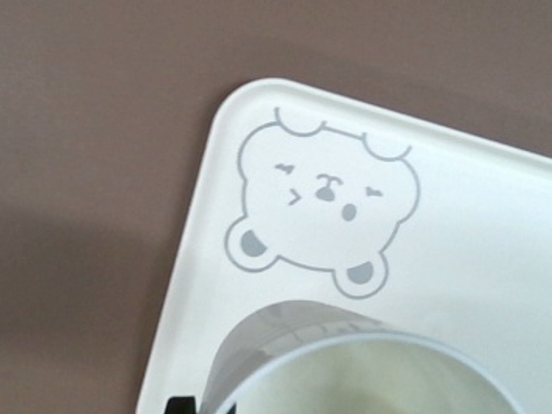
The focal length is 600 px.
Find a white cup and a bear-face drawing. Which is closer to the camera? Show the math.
White cup: at (336, 394), depth ≈ 20.0 cm
Bear-face drawing: at (330, 195), depth ≈ 33.1 cm
Compare the depths: 20.0 < 33.1
Closer: white cup
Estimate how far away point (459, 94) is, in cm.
33.3
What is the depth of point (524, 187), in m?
0.338
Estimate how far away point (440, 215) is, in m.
0.336
